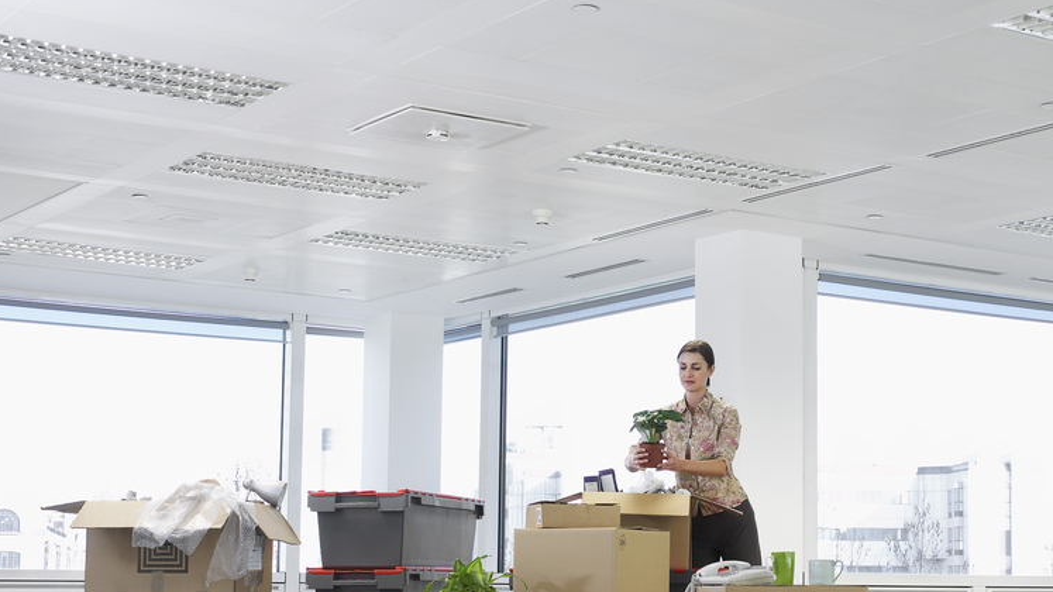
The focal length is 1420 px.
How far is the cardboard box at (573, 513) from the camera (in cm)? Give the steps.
Endpoints: (525, 515), (621, 515)
True size ≈ 36.3 cm
Size in pixels = 621 − 525 = 96 px
Distance = focal length × true size ÷ size in pixels = 1420 × 36.3 ÷ 96 = 536.9 cm
